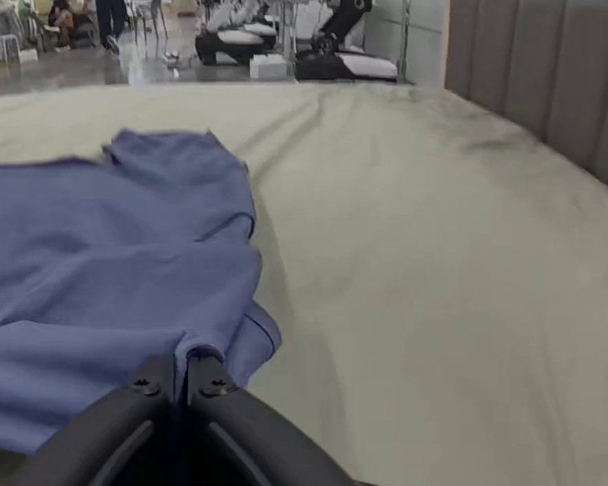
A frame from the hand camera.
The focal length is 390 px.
How far into the scene is the spot at (499, 342), counting from the camera (m)? Answer in a sentence. It's about 0.303 meters away.
What's the distance to the spot at (268, 17) from the camera position (m)? Answer in a sentence. It's 4.162 meters away.
What's the range from the camera to the spot at (338, 451) (m)? Tell me briefly. Around 0.216 meters.
does the spot at (415, 109) sit further than 1.2 meters away from the lens No
What is the distance between the spot at (415, 109) and the spot at (499, 342), measured point to point (m)? Tell me briefly. Roughly 0.737 meters in a straight line.
The spot at (40, 50) is how far from the camera (m)? Tell me briefly. Somewhere near 5.012 meters.
How far back from the lens is the spot at (282, 327) (m)? Answer in a sentence. That's 0.294 meters.
